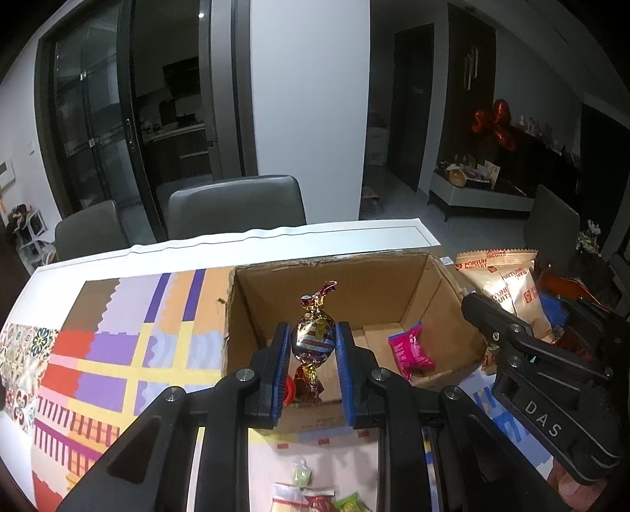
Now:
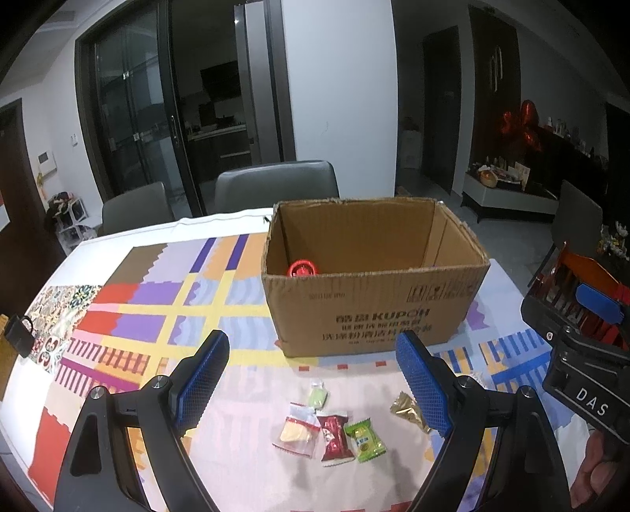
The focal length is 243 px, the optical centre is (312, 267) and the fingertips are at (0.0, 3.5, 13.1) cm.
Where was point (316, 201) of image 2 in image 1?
[282, 264]
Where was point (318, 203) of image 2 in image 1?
[285, 266]
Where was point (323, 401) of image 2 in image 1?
[308, 480]
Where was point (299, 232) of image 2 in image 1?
[263, 297]
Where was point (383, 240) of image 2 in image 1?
[363, 296]
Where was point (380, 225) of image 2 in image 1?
[361, 283]
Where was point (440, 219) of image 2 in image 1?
[433, 276]
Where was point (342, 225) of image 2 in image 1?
[315, 287]
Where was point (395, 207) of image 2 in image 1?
[379, 264]
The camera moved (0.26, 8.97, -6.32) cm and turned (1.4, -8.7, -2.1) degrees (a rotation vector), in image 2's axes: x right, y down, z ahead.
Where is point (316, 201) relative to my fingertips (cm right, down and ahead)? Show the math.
Match in image 1: (282, 264)
Lens distortion: small
Without the rotation = (282, 264) rotated by (-1.4, 8.7, 2.1) degrees = (319, 270)
Shift in y = 270 − 201 = 69 px
Pixels from centre = 270 − 267 = 3 px
Depth = (focal length × move down − pixels from centre × move ahead) ÷ shift = (243 × 8.97 − 3 × (-6.32)) ÷ 69 = (2179.71 − (-18.96)) ÷ 69 = 2198.67 ÷ 69 = 31.9 cm
Right of the camera ≈ 0.6 cm
Down from the camera ≈ -8.9 cm
Offset = (right, down, depth) − fingertips = (0.6, -8.9, 31.9) − (0.0, 3.5, 13.1) = (0.6, -12.4, 18.8) cm
If I closed now, would that point be between the fingertips? no
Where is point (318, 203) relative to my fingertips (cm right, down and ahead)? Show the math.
Match in image 1: (285, 266)
Lens distortion: small
Without the rotation = (285, 266) rotated by (-1.4, 8.7, 2.1) degrees = (322, 272)
Shift in y = 272 − 203 = 69 px
Pixels from centre = 272 − 267 = 5 px
Depth = (focal length × move down − pixels from centre × move ahead) ÷ shift = (243 × 8.97 − 5 × (-6.32)) ÷ 69 = (2179.71 − (-31.6)) ÷ 69 = 2211.31 ÷ 69 = 32.0 cm
Right of the camera ≈ 0.8 cm
Down from the camera ≈ -8.6 cm
Offset = (right, down, depth) − fingertips = (0.8, -8.6, 32.0) − (0.0, 3.5, 13.1) = (0.8, -12.1, 18.9) cm
If I closed now, would that point be between the fingertips? no
